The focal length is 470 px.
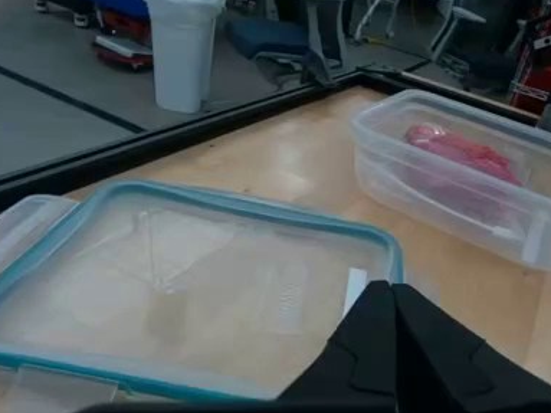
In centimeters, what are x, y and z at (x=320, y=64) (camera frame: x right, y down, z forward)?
(6.6, -20.5, 67.8)

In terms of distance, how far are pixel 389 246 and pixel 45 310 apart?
22.2cm

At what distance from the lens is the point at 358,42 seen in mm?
4603

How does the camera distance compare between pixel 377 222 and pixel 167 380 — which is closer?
pixel 167 380

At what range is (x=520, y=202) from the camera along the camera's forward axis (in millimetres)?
333

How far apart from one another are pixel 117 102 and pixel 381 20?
313.2 centimetres

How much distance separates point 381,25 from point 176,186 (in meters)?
4.817

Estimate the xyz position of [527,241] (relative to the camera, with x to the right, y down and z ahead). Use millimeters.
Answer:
(201, 27, 346)

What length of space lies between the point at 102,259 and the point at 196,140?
8.16 inches

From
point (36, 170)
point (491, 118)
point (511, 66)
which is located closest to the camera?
point (36, 170)

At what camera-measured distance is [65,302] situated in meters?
0.278

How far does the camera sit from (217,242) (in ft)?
1.117

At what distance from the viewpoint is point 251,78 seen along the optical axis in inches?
116.00

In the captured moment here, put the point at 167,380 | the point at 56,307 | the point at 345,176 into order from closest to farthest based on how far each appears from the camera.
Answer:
the point at 167,380, the point at 56,307, the point at 345,176

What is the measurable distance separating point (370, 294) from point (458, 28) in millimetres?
3250

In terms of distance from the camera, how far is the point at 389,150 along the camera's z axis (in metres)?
0.389

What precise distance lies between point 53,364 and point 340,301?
0.159m

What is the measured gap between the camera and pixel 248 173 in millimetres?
443

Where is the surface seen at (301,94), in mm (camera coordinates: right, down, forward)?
(36, -146, 616)

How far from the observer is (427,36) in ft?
14.884

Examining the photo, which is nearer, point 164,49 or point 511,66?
point 164,49

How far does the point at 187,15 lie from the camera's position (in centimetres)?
227.4

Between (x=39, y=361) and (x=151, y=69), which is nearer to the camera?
(x=39, y=361)
